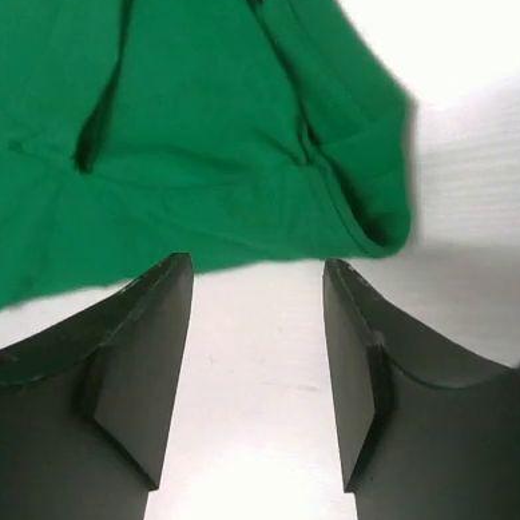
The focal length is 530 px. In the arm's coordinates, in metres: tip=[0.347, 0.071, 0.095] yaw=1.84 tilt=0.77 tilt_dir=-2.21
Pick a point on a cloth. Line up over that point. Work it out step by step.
Cloth: at (91, 98)
Going straight down, the gripper lands at: (355, 208)
Offset right in the picture ≈ -0.154 m
Offset up in the picture ≈ 0.034 m
Picture right, in the arm's axes = (cos(yaw), sin(yaw)) = (cos(1.84), sin(1.84)) = (-0.266, 0.964)
Picture up, in the arm's axes = (-sin(yaw), cos(yaw)) = (-0.964, -0.266)
Move = offset right × picture right + offset up × picture up = -0.154 × (-0.266, 0.964) + 0.034 × (-0.964, -0.266) = (0.008, -0.158) m
Goal = tip + move = (0.347, 0.071) + (0.008, -0.158) = (0.355, -0.087) m
Length of the move = √(0.008² + (-0.158)²) = 0.158 m
Lined up before the move (within 0.02 m)? 0.158 ≥ 0.02, so no
